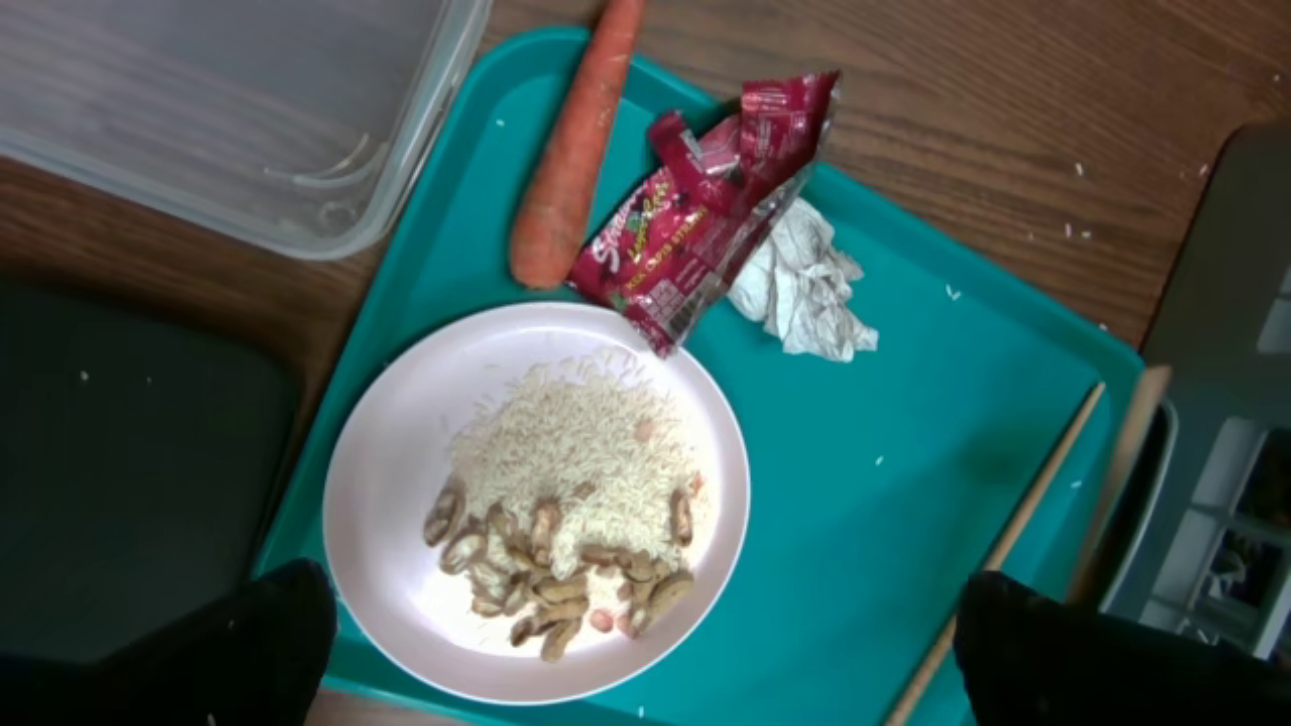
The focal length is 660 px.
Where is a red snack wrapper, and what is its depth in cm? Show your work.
Position in the image: (656, 269)
Edges: (615, 310), (782, 81)
Span in pixels = sqrt((782 - 615)**2 + (310 - 81)**2) = 283 px
True span ~ 11.1 cm
Depth = focal length * true span / span in pixels = 660 * 11.1 / 283 = 25.9 cm
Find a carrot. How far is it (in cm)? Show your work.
Position in the image: (553, 214)
Edges: (550, 134), (605, 149)
Span in pixels = sqrt((605 - 550)**2 + (149 - 134)**2) = 57 px
True span ~ 2.2 cm
Depth = focal length * true span / span in pixels = 660 * 2.2 / 57 = 25.5 cm
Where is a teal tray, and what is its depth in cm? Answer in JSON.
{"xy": [902, 436], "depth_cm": 35.1}
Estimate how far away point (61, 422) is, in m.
0.251
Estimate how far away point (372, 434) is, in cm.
27.0
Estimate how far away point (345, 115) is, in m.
0.262
